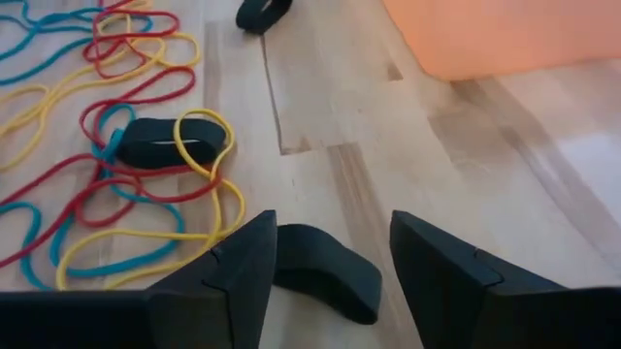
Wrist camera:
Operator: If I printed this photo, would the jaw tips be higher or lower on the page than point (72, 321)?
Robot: higher
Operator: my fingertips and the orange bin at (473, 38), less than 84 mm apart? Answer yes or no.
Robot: no
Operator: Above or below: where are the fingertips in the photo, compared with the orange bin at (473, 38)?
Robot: below
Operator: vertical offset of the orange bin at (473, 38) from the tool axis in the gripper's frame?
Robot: up by 67 mm
